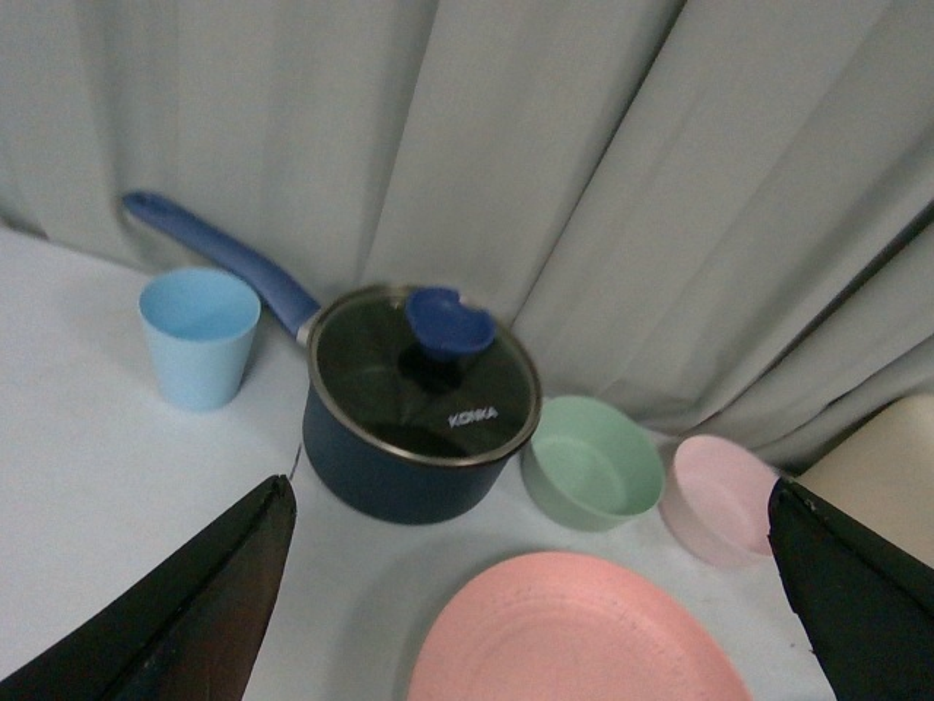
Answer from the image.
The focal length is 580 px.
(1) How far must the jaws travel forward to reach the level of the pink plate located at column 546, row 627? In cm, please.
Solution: The along-axis distance from the fingertips to the pink plate located at column 546, row 627 works out to 16.7 cm.
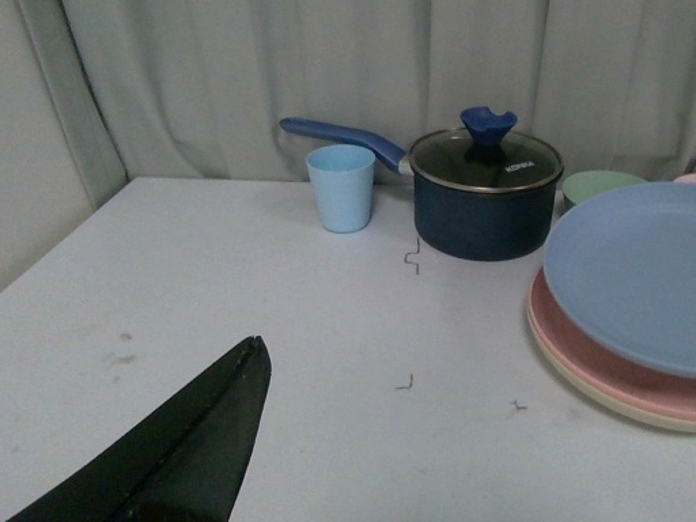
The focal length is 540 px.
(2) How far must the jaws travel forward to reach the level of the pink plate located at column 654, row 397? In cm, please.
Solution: The along-axis distance from the fingertips to the pink plate located at column 654, row 397 works out to 20.1 cm.
